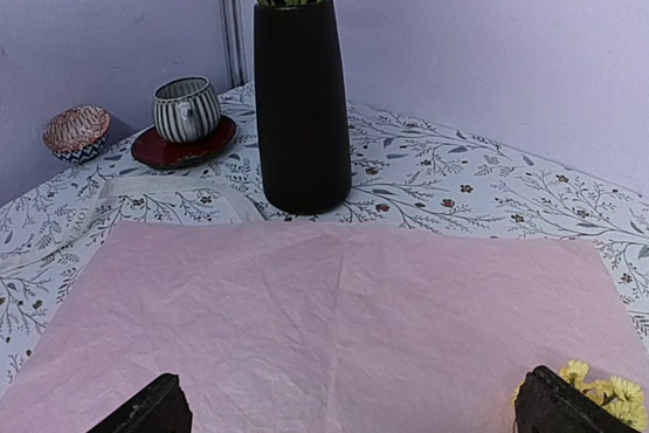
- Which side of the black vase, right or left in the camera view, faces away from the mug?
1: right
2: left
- 1
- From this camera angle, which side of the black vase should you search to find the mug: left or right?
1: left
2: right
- 1
